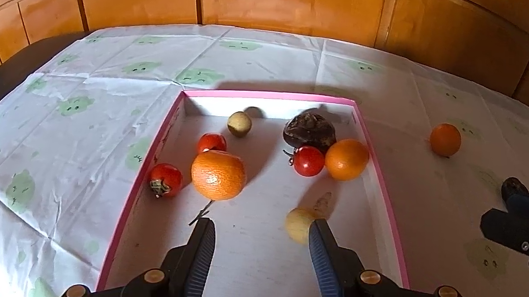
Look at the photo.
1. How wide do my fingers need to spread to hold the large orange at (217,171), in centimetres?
4.0 centimetres
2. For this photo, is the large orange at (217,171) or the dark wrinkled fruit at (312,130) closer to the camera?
the large orange
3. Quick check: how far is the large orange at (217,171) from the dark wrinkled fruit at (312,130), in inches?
3.8 inches
